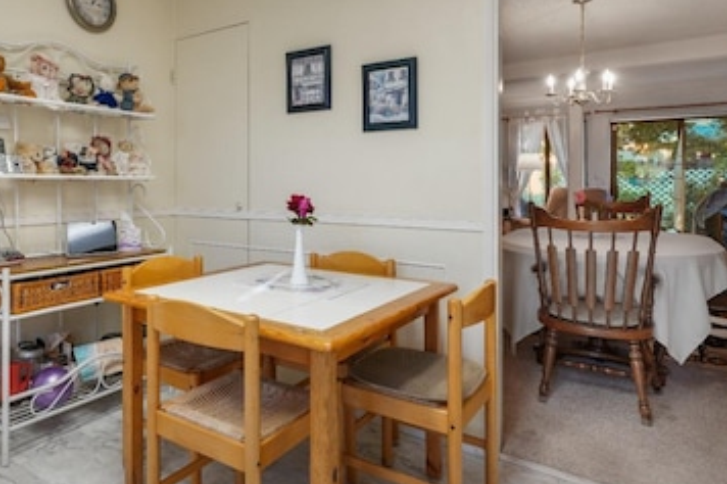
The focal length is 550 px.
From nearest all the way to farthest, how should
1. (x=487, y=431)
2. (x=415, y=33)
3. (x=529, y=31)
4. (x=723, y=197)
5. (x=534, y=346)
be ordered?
(x=487, y=431) → (x=415, y=33) → (x=534, y=346) → (x=529, y=31) → (x=723, y=197)

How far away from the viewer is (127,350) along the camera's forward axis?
6.56 feet

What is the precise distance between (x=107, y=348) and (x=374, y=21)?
82.6 inches

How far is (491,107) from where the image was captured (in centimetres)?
243

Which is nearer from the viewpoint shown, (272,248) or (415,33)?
(415,33)

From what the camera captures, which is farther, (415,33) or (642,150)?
(642,150)

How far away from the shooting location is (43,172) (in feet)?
7.81

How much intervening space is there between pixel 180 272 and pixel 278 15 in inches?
60.4

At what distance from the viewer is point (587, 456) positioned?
2.68m

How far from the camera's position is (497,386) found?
92.5 inches

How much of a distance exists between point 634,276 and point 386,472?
5.94 feet

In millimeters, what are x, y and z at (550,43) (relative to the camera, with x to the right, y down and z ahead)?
(1818, -2021, 5727)

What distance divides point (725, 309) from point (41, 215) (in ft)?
13.9

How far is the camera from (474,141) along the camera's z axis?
8.13ft

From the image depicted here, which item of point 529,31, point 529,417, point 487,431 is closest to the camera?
point 487,431

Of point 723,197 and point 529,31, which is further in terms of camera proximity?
point 723,197

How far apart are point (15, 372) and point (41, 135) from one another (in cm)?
118

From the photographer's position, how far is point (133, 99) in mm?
2786

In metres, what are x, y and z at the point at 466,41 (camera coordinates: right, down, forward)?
(0.43, -0.89, 2.44)

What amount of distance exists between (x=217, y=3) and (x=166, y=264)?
1735 millimetres

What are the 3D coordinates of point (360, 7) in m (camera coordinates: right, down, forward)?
(-0.03, -1.18, 2.67)

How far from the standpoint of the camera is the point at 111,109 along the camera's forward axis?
2611 mm

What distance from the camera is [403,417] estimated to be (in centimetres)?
187
